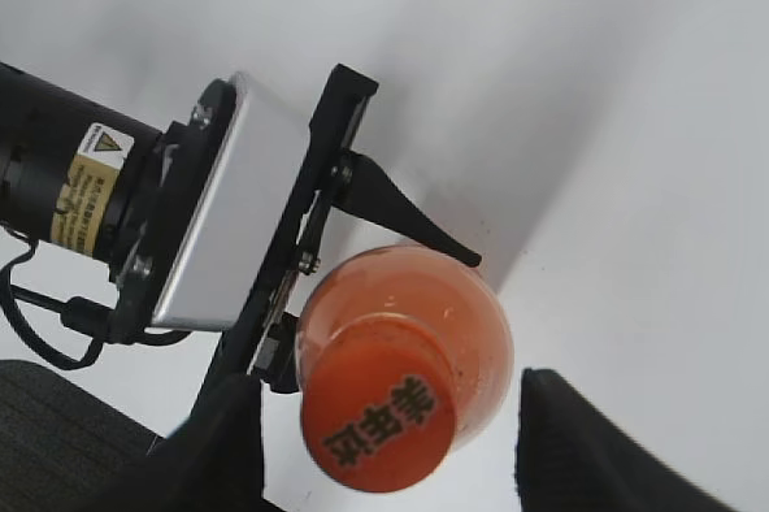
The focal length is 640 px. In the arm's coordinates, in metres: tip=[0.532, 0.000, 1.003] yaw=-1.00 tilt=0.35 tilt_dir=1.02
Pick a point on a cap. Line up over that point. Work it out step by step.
Cap: at (379, 409)
Going straight down, the gripper lands at: (391, 422)
Offset right in the picture ≈ -0.001 m
Offset up in the picture ≈ 0.006 m
Picture right, in the arm's axes = (cos(yaw), sin(yaw)) = (cos(-1.00), sin(-1.00)) = (0.540, -0.841)
Picture up, in the arm's axes = (-sin(yaw), cos(yaw)) = (0.841, 0.540)
Move = offset right · picture right + offset up · picture up = -0.001 · (0.540, -0.841) + 0.006 · (0.841, 0.540) = (0.005, 0.004) m
Target = tip + move = (0.532, 0.000) + (0.005, 0.004) = (0.537, 0.004) m
Length of the move = √(0.005² + 0.004²) = 0.006 m
Lined up to begin with (within 0.02 m)? 0.006 < 0.02, so yes
